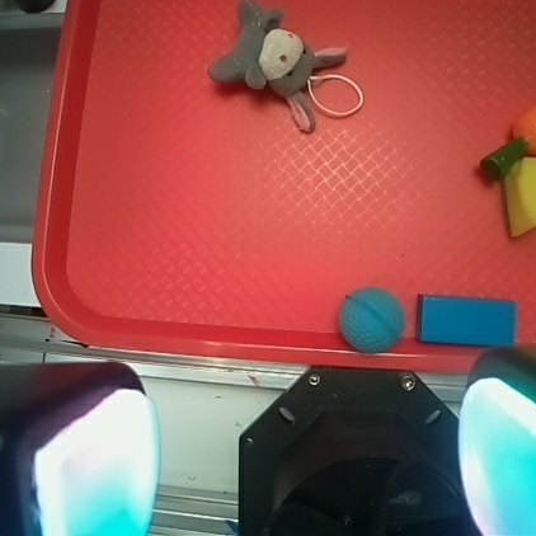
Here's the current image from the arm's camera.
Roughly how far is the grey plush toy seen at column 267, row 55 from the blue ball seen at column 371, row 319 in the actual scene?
17.2 cm
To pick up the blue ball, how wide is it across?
3.8 cm
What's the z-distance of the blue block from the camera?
25.5 cm
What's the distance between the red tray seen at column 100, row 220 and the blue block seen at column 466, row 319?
24.9 cm
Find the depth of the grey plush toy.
25.9 cm
